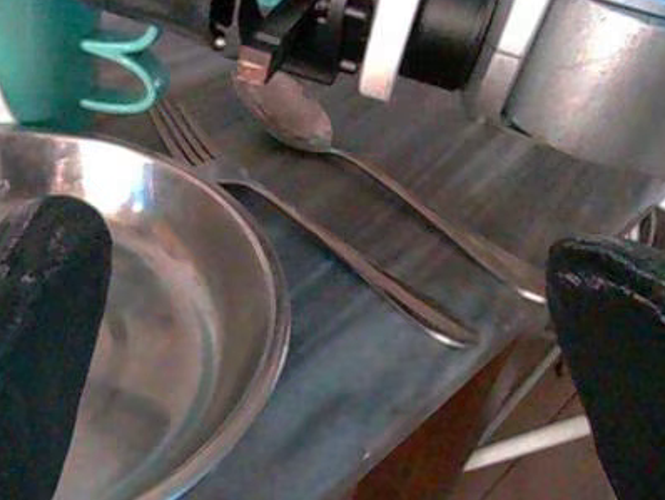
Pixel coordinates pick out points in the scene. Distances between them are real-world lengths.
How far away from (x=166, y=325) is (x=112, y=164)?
0.06 metres

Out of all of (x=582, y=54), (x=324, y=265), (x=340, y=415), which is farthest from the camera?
(x=324, y=265)

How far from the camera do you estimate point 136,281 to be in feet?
0.72

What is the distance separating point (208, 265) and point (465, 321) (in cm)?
9.7

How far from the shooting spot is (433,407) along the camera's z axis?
0.22 metres

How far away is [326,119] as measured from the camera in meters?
0.33

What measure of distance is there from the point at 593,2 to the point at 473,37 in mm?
30

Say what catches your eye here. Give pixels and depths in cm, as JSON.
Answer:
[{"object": "table fork", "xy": [400, 295], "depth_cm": 25.5}, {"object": "spoon", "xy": [294, 121], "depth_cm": 32.6}]

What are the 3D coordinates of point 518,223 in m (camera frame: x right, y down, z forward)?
(0.085, -0.012, 0.317)

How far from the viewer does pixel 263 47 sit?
0.17m

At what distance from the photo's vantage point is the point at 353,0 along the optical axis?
0.18 meters

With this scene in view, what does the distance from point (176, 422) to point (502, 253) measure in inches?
6.37

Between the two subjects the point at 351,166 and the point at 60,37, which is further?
the point at 351,166

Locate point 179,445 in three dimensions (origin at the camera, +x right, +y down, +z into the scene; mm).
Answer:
(-41, 52, 181)

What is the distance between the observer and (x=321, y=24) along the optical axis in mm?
186

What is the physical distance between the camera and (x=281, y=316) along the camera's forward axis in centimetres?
19.2

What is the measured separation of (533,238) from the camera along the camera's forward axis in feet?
1.01

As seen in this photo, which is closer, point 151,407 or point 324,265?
point 151,407
